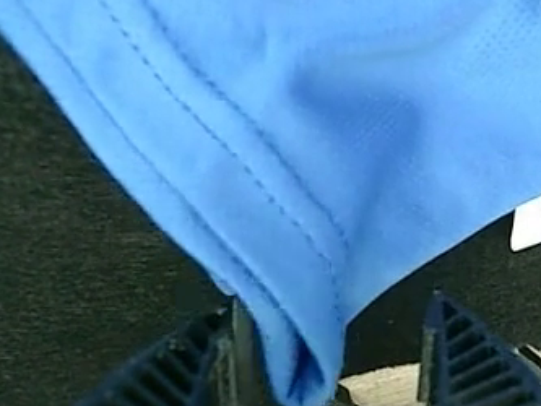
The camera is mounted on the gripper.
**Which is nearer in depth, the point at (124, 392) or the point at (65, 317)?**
the point at (124, 392)

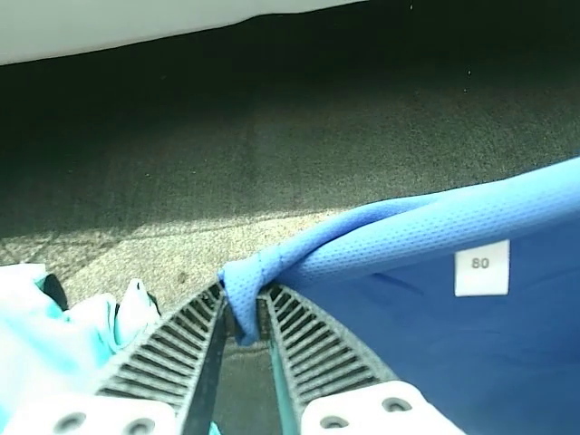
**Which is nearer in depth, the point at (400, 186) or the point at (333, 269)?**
the point at (333, 269)

